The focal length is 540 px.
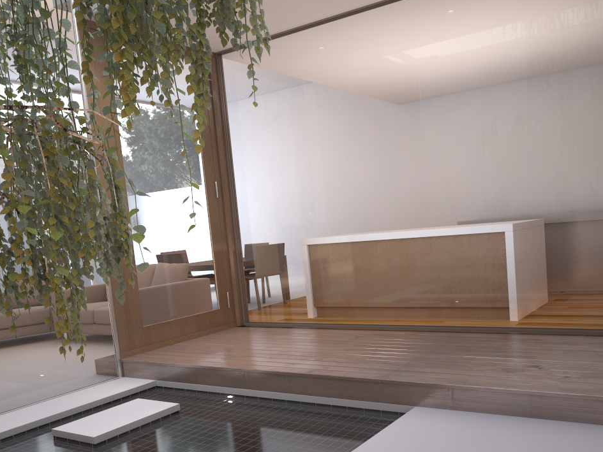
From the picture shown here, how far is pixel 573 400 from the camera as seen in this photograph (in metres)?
2.16

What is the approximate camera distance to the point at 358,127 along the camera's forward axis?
4271mm

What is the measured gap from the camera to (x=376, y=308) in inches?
167

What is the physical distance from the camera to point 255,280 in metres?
5.12

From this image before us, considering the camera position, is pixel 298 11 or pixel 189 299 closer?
pixel 298 11

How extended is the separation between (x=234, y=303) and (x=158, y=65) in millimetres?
2083

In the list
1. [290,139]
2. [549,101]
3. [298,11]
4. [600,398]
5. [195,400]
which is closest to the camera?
[600,398]

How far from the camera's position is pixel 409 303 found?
403cm

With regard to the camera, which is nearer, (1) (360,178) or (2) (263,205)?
(1) (360,178)

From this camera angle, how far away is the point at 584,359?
8.53 feet

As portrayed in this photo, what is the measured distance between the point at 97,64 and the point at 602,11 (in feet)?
11.6

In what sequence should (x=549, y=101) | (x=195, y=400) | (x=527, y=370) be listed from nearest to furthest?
(x=527, y=370) < (x=549, y=101) < (x=195, y=400)

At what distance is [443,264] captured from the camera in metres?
3.82

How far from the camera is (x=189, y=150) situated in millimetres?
5029

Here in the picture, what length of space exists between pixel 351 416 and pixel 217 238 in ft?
8.67

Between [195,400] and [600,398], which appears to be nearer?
[600,398]

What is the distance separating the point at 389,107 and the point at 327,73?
653mm

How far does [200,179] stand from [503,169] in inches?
106

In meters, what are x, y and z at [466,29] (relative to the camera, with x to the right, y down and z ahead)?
(1.08, -1.36, 3.62)

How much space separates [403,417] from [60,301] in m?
1.57

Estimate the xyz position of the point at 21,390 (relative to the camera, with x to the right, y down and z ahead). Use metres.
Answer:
(-1.72, 1.07, 3.97)

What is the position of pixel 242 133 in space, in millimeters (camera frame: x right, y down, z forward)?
(-508, -807, 5111)

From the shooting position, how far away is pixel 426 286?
393 centimetres
